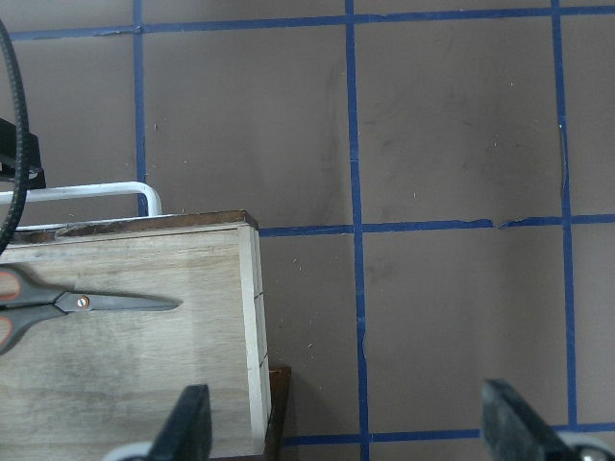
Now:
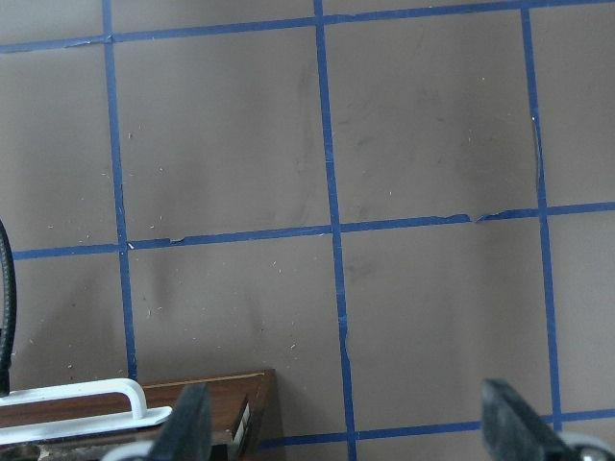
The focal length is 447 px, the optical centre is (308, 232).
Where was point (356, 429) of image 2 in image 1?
[370, 431]
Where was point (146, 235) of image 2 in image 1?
hidden
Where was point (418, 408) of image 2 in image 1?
[433, 413]
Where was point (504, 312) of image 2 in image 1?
[523, 319]
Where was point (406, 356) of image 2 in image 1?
[424, 360]
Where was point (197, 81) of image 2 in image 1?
[225, 75]
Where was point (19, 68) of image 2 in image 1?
[47, 55]
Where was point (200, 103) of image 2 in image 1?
[227, 97]
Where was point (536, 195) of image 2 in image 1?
[561, 203]
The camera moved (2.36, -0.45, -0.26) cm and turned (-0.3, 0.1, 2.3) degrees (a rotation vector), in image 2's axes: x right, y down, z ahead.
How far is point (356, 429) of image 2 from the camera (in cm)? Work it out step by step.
Same point in image 1: (370, 431)
Lens distortion: small
With the camera's turn undone = (370, 431) rotated by (0.3, -0.1, -2.3) degrees = (377, 426)
Disparity in x = 377 - 356 = 21 px
Pixels from centre = 377 - 308 = 69 px
Depth = (focal length * move right - pixels from centre * move ahead) / disparity = (447 * 2.36 - 69 * (-0.26)) / 21 = (1054.92 - (-17.94)) / 21 = 1072.86 / 21 = 51.1 cm
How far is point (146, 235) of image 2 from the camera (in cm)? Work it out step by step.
Same point in image 1: hidden, so can't triangulate
Depth: about 51.0 cm
